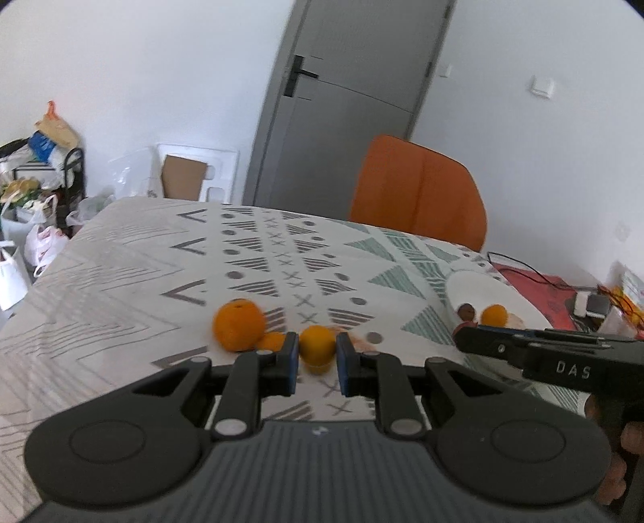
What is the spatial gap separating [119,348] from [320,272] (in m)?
0.235

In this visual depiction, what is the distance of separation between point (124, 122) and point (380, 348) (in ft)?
5.553

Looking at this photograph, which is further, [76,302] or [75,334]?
[76,302]

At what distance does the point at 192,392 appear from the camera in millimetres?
73

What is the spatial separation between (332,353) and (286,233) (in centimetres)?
29.9

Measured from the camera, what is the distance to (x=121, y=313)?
0.216 metres

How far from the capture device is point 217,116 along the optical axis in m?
1.360

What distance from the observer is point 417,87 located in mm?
1487

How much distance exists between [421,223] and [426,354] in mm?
631

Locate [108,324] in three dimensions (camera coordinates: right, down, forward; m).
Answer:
(-0.176, 0.046, 0.201)

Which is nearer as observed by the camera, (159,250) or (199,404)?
(199,404)

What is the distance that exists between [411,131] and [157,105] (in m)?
1.476

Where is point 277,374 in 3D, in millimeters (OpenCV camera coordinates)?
(-15, 36, 97)

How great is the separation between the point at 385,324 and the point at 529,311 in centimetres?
26.1

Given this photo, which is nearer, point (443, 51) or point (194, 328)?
point (194, 328)

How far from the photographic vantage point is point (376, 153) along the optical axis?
71.0 centimetres

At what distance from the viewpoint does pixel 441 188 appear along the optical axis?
82.4 cm

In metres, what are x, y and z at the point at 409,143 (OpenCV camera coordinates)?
(0.257, -0.361, 0.782)

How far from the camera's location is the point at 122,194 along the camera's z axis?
4.026 ft

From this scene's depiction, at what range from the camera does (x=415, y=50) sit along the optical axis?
4.414 ft

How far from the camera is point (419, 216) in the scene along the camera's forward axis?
84.1cm

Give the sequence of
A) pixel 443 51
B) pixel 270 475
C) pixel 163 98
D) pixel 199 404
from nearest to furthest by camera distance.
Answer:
1. pixel 270 475
2. pixel 199 404
3. pixel 163 98
4. pixel 443 51

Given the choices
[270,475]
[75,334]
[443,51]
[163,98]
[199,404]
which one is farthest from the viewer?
[443,51]
